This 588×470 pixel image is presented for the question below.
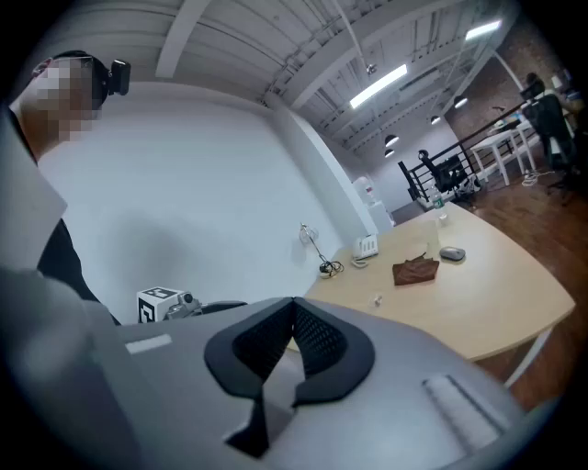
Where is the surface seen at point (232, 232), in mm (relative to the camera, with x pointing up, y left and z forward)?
(-9, 323, 680)

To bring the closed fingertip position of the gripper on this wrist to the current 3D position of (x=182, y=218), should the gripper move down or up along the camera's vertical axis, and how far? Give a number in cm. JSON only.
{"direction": "up", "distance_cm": 10.7}

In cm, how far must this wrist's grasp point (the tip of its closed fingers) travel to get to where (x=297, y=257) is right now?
82.3

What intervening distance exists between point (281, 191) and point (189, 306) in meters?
1.008

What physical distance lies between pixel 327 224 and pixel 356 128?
4361 millimetres

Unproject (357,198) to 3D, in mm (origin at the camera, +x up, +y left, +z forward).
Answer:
(417, -808, 1678)

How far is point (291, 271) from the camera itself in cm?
83.8

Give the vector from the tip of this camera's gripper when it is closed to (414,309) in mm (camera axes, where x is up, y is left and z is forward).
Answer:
(-180, -359, 192)

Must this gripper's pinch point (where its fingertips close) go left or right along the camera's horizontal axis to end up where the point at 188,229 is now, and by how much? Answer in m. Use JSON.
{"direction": "left", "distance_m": 0.470}

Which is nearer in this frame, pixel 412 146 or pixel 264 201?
pixel 264 201

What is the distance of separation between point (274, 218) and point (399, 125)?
6.124 metres

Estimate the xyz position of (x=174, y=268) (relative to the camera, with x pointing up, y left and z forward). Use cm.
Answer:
(-14.9, 48.0, 43.5)

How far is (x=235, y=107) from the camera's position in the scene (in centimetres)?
116.1

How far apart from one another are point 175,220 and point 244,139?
0.928 metres

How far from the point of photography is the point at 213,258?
22.22 inches

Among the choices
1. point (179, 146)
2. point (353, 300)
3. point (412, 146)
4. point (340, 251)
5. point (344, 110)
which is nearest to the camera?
point (353, 300)

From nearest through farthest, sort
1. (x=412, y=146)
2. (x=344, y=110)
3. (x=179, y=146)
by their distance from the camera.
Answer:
(x=179, y=146), (x=344, y=110), (x=412, y=146)

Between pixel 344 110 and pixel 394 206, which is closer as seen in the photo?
pixel 344 110

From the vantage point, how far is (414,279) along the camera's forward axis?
0.388m

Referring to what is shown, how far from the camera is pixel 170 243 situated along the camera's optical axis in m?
0.457

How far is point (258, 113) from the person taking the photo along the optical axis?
4.562ft

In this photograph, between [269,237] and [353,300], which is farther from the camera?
[269,237]

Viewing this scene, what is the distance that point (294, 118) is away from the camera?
1.416m

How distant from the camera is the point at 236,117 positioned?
109.3cm

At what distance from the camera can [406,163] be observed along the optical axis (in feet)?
13.189

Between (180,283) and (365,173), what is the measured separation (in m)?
5.817

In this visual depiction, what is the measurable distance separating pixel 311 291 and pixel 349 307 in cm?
34.5
